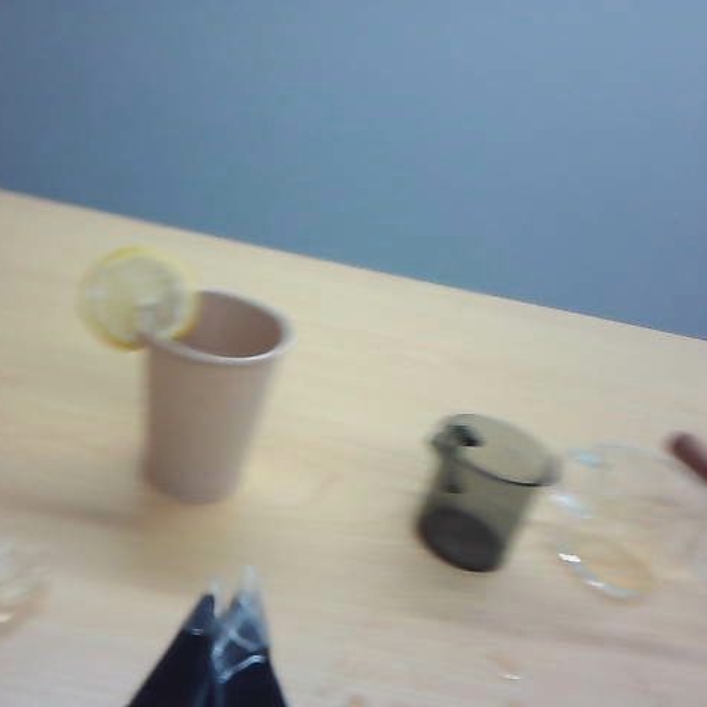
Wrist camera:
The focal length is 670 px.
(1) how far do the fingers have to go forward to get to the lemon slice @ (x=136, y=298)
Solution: 22.3 centimetres.
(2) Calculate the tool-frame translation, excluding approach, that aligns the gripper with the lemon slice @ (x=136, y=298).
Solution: Left: 6.4 centimetres / down: 5.0 centimetres.
